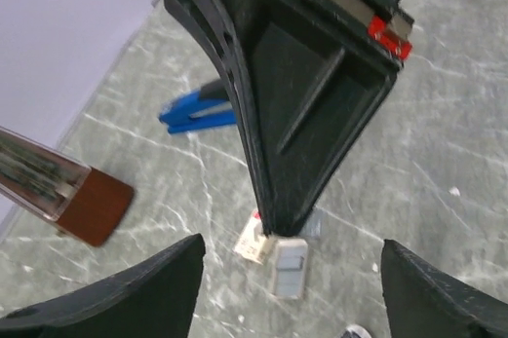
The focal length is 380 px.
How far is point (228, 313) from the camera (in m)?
0.39
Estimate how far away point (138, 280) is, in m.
0.10
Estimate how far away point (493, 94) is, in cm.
40.5
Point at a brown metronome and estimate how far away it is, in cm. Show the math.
Location: (68, 194)
Edges: (38, 216), (66, 157)
Apparent size = √((66 - 38)² + (216 - 157)²) = 65 px
True size ≈ 7.6 cm
Distance = focal length × true size / apparent size = 380 × 7.6 / 65 = 44.4 cm
